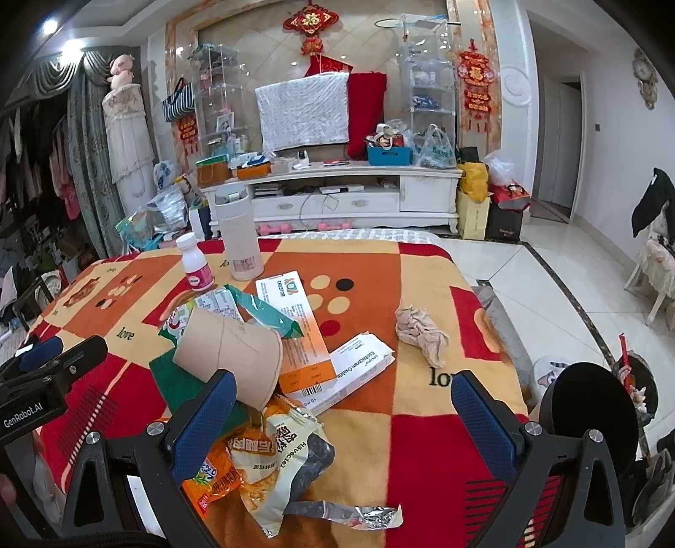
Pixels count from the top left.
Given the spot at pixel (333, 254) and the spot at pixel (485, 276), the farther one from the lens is the spot at pixel (485, 276).
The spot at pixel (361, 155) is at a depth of 173.7 centimeters.
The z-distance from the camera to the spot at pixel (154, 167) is 173.7 centimeters.
